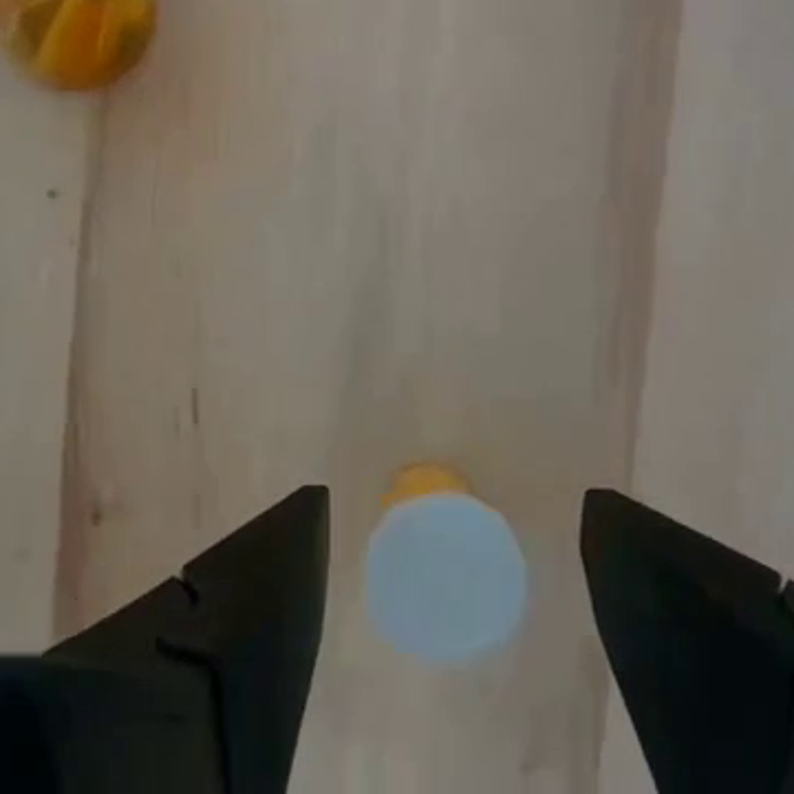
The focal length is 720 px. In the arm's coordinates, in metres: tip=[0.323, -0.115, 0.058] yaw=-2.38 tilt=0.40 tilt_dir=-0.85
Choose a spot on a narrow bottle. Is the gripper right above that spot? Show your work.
Narrow bottle: at (442, 578)
Where the gripper would land: (459, 521)
Gap right in the picture ≈ -0.003 m
Gap up in the picture ≈ -0.009 m
Picture right, in the arm's axes = (cos(yaw), sin(yaw)) = (cos(-2.38), sin(-2.38)) = (-0.724, -0.690)
Picture up, in the arm's axes = (-sin(yaw), cos(yaw)) = (0.690, -0.724)
Move = gap right × picture right + gap up × picture up = -0.003 × (-0.724, -0.690) + (-0.009) × (0.690, -0.724) = (-0.004, 0.009) m
New position = tip + move = (0.323, -0.115) + (-0.004, 0.009) = (0.319, -0.106) m
Length of the move = √((-0.004)² + 0.009²) = 0.010 m
Lined up (within 0.02 m)? 0.010 < 0.02, so yes
